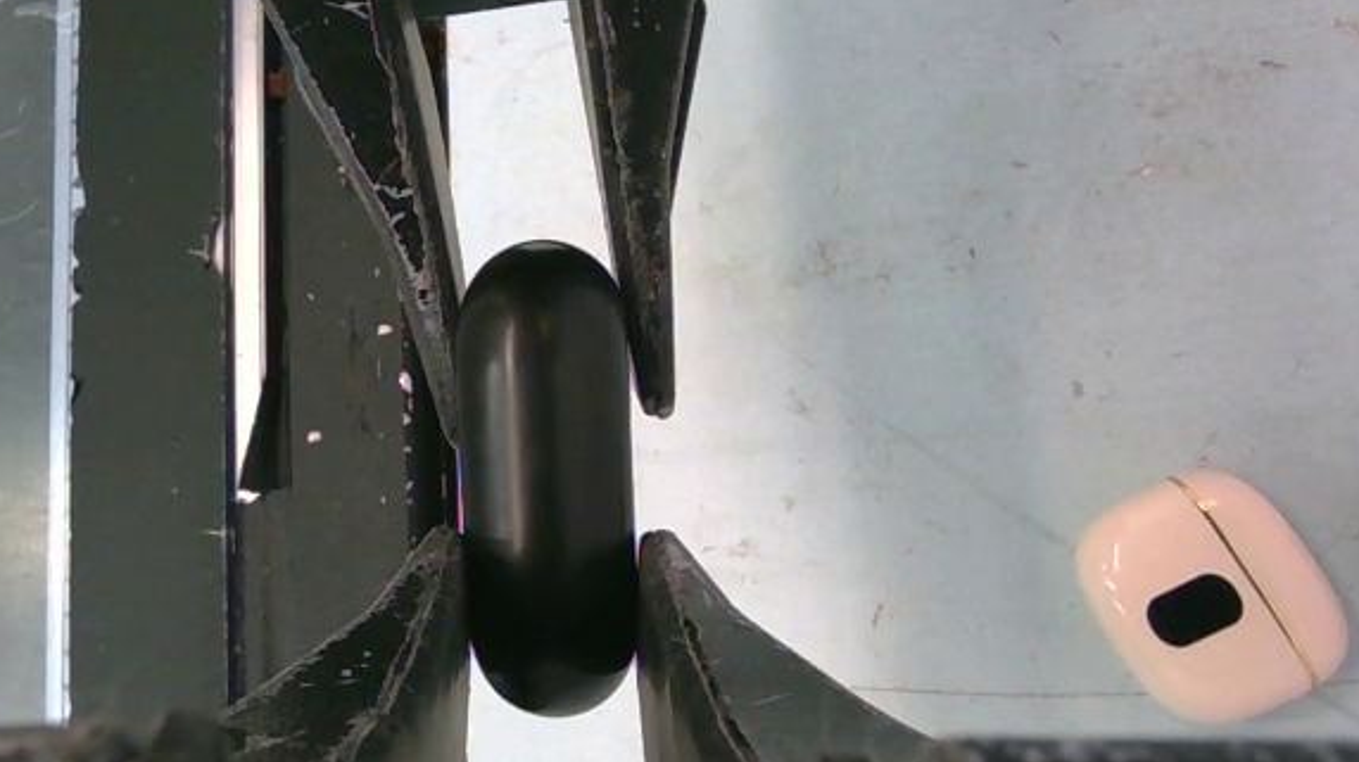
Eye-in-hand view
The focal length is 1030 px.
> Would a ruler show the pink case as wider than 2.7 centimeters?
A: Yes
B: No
A
